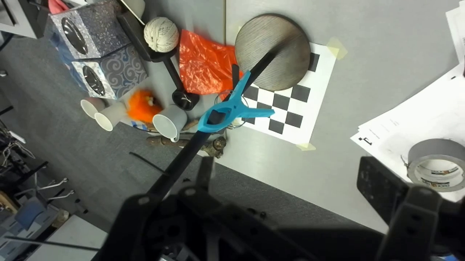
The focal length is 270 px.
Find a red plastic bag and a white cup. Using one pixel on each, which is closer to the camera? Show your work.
Red plastic bag: pixel (207, 58), depth ~ 64.9 cm
White cup: pixel (170, 120), depth ~ 79.4 cm
Compare the depths: 64.9 < 79.4
Closer to the camera: red plastic bag
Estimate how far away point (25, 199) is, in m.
4.63
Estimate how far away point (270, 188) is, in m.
2.22
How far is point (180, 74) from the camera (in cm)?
74.0
